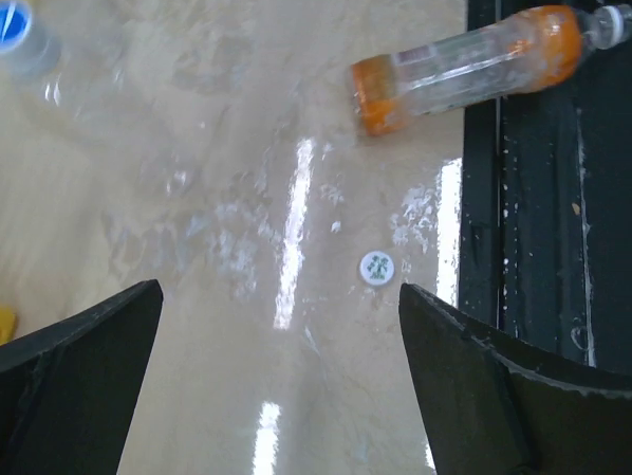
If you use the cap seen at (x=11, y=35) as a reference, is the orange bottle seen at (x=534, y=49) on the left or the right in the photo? right
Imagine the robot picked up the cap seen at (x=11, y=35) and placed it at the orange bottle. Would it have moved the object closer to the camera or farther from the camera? farther
